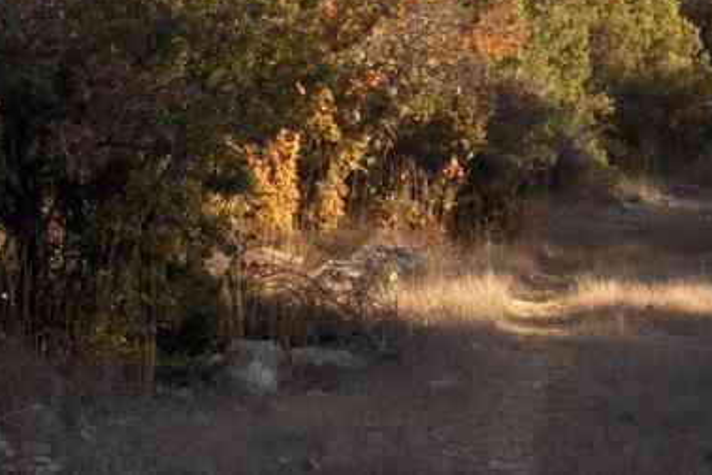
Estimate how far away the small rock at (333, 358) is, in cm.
1320.0
